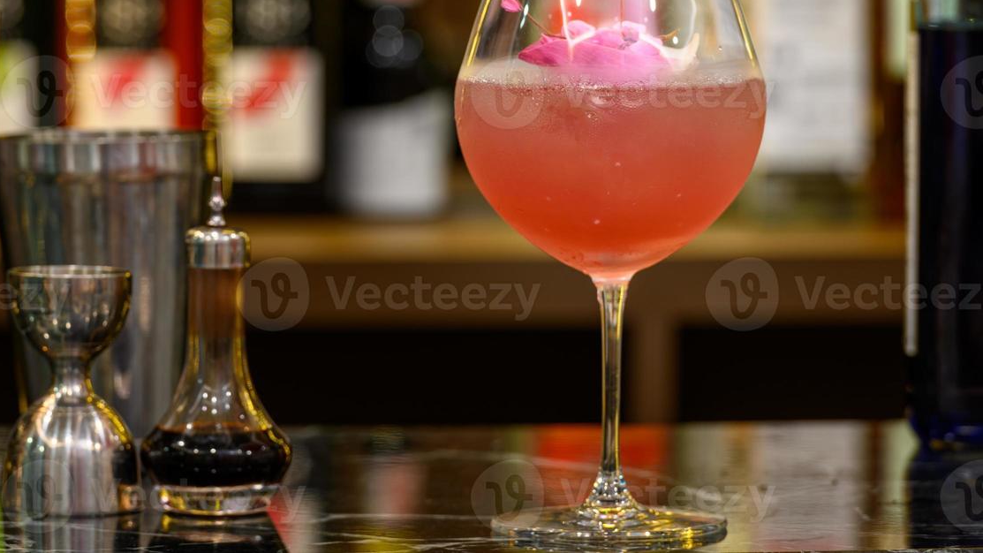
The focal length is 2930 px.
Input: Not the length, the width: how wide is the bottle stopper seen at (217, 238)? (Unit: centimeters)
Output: 2.2 centimetres
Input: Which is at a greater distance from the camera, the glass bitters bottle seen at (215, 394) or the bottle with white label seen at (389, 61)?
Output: the bottle with white label
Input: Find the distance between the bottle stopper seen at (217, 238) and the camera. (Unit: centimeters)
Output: 104.4 centimetres
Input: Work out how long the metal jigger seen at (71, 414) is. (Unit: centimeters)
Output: 8.8 centimetres
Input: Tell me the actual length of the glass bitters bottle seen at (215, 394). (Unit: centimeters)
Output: 11.9 centimetres
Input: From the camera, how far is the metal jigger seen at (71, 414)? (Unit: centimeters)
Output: 103.2 centimetres
